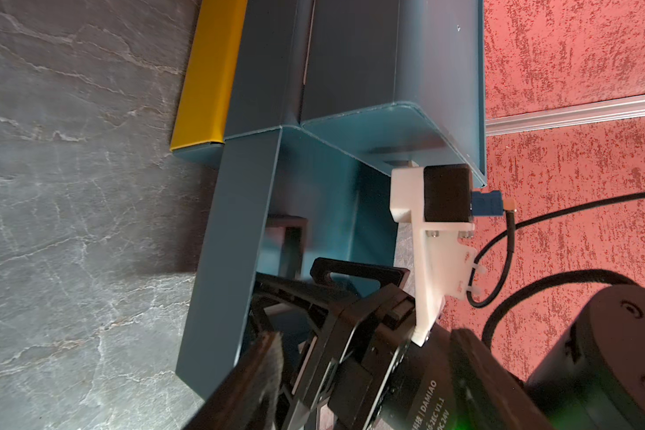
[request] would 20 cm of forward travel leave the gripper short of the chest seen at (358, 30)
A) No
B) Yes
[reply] A) No
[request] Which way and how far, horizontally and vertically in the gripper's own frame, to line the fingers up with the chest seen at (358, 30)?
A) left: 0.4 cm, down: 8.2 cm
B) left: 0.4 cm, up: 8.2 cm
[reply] B) left: 0.4 cm, up: 8.2 cm
